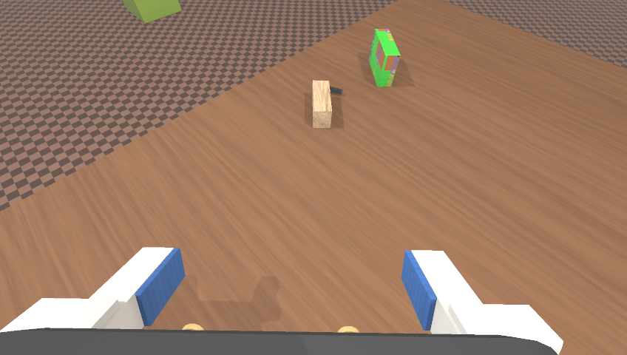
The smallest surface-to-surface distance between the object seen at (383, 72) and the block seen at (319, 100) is 101 mm.
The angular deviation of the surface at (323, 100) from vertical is 90°.
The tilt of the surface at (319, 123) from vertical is 0°.
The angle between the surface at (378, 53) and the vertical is 0°.
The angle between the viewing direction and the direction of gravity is 34°.
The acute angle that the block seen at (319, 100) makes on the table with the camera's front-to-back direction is 3°.
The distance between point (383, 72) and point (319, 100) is 146 mm.
